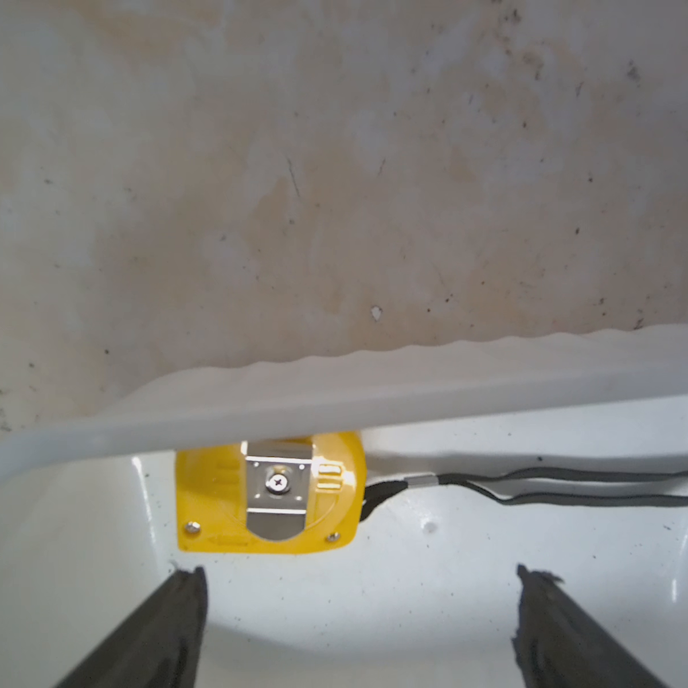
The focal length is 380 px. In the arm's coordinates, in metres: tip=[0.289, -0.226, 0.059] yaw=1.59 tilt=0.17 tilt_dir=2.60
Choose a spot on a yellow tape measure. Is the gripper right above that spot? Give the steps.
Yellow tape measure: at (266, 497)
Spot straight below the gripper: (340, 520)
Offset right in the picture ≈ -0.022 m
Offset up in the picture ≈ 0.009 m
Picture right, in the arm's axes = (cos(yaw), sin(yaw)) = (cos(1.59), sin(1.59)) = (-0.019, 1.000)
Picture up, in the arm's axes = (-sin(yaw), cos(yaw)) = (-1.000, -0.019)
Move = offset right · picture right + offset up · picture up = -0.022 · (-0.019, 1.000) + 0.009 · (-1.000, -0.019) = (-0.009, -0.022) m
New position = tip + move = (0.289, -0.226) + (-0.009, -0.022) = (0.280, -0.248) m
Length of the move = √((-0.009)² + (-0.022)²) = 0.024 m
Lined up (within 0.02 m)? 0.024 ≥ 0.02, so no
